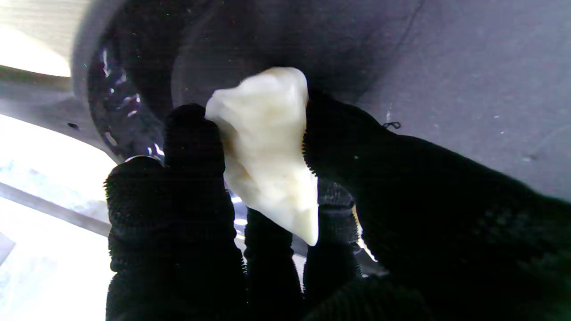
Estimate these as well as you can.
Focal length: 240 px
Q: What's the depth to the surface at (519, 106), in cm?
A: Close to 7 centimeters.
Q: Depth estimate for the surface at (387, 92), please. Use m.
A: Roughly 0.08 meters from the viewpoint.
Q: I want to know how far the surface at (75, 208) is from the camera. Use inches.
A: 19 inches, roughly.
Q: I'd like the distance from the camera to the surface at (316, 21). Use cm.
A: Depth: 6 centimeters.
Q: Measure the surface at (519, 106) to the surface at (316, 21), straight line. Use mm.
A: Straight line: 64 millimeters.
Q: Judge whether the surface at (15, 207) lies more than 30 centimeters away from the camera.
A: yep
